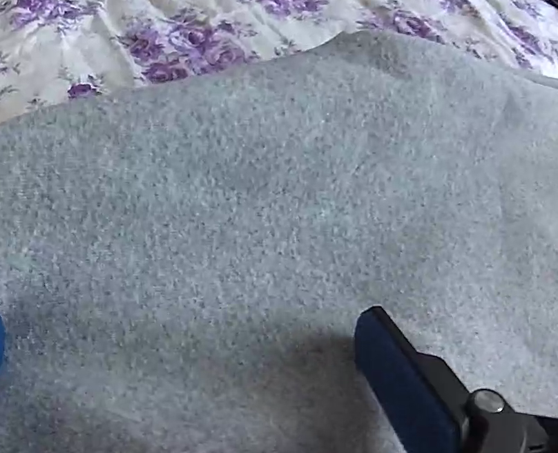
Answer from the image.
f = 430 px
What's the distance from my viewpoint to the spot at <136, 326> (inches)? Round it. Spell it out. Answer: four inches
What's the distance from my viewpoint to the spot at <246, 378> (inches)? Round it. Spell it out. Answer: four inches
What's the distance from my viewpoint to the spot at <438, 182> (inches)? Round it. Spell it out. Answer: six inches
